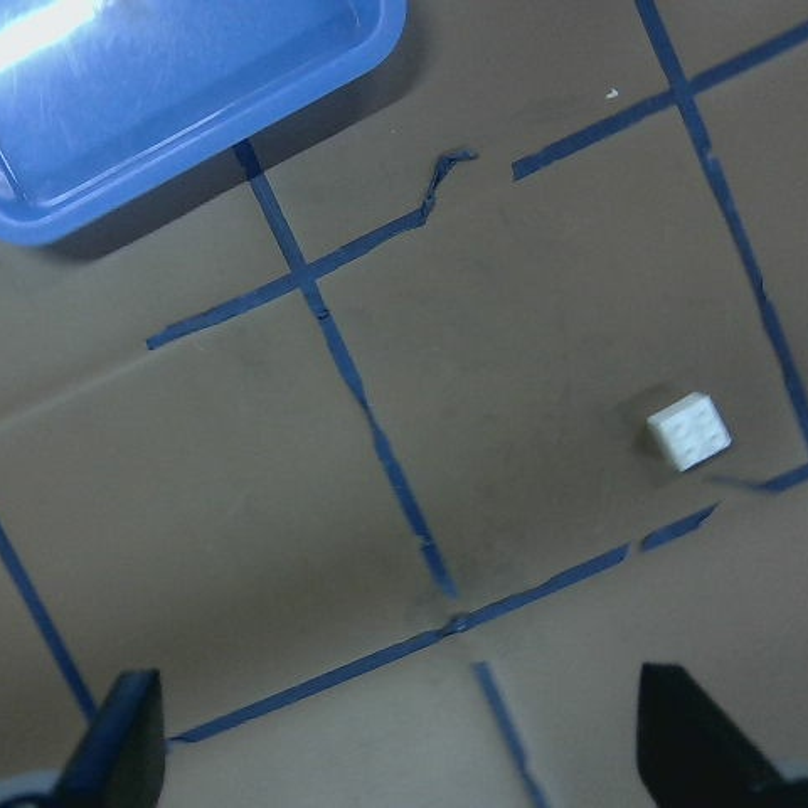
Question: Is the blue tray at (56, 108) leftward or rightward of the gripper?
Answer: Left.

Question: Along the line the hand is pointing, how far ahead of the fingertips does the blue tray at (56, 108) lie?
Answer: 30.8 centimetres.

